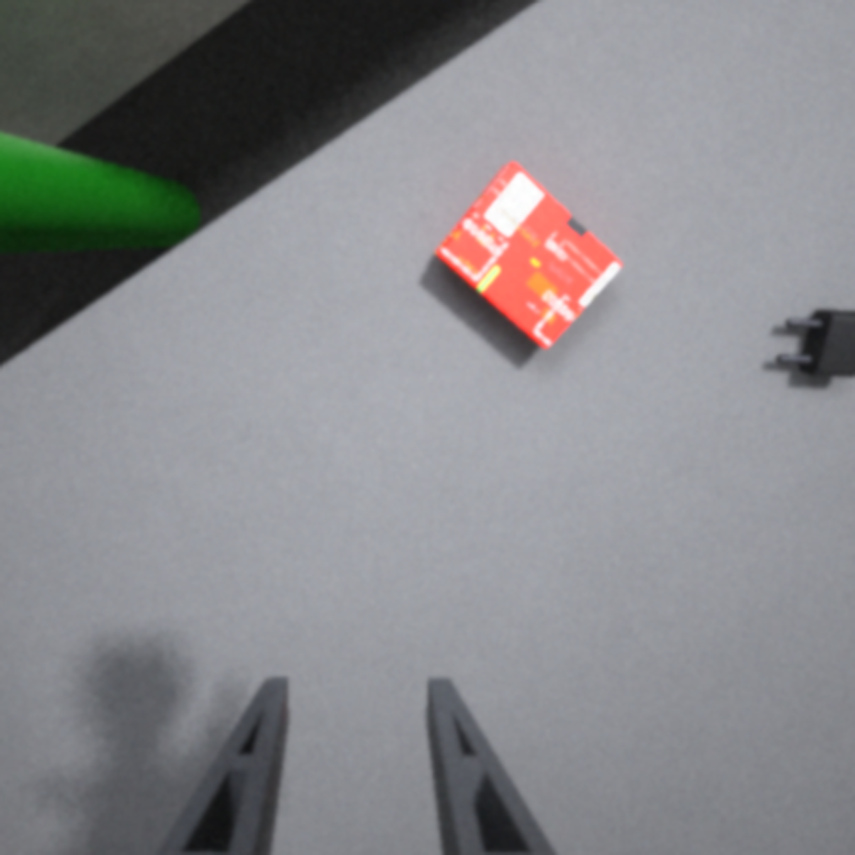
### Compute the up-down displacement of the box seen at (528, 255) from the gripper's pointing axis in the gripper frame. [cm] A rough figure will do. Don't use digits.
up by eight centimetres

### Compute the up-down displacement of the charger seen at (831, 343) from the gripper's pointing axis in the gripper frame. [cm] A rough figure will do. Don't use digits.
up by three centimetres

### Compute the up-down displacement of point (585, 67) from the gripper's pointing axis in the gripper frame. [cm] A rough figure will do. Don't use digits.
up by sixteen centimetres

### Compute the up-down displacement of point (125, 775) from the gripper's pointing axis in the gripper frame. [cm] A rough figure will do. Don't use digits.
down by twenty-eight centimetres

### How far away from the fingertips is point (245, 470), in cm? A rough figure will do. Don't use digits.
twenty-eight centimetres

### what is distance of the box seen at (528, 255) to the camera
[cm] A rough figure will do. Don't use digits.
thirty-two centimetres

### Still short of the charger seen at (831, 343) after the jaws advance 30 centimetres straight ahead? Yes or no?
no

